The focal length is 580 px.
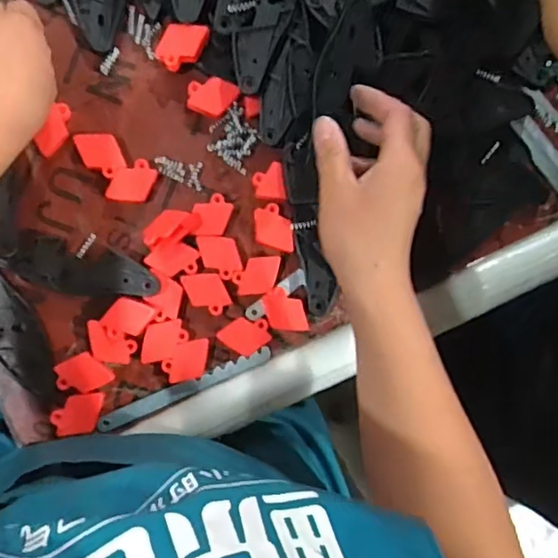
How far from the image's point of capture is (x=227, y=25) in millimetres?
451

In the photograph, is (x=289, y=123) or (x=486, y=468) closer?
(x=486, y=468)

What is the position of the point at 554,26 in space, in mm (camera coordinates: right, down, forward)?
(164, -151, 345)

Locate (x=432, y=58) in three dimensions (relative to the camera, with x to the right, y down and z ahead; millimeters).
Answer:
(127, -183, 479)

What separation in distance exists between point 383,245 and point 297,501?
0.532 ft

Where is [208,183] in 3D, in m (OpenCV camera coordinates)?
(-0.059, -0.080, 0.482)

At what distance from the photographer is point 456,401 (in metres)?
0.37

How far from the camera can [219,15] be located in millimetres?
450

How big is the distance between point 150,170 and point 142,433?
211 millimetres

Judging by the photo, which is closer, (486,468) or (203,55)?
(486,468)

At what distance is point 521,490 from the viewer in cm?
64.3

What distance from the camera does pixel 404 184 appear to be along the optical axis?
1.169 ft

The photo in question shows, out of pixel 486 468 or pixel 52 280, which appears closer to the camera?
pixel 486 468

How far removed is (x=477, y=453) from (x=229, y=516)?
196 millimetres

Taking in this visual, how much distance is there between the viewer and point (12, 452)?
17.75 inches

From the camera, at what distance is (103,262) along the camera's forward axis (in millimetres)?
460

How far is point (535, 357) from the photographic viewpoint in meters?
0.62

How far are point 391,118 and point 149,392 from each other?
281 millimetres

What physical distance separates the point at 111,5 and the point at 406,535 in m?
0.43

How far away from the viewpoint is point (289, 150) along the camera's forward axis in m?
0.47

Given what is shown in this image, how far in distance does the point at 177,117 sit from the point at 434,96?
0.694 feet
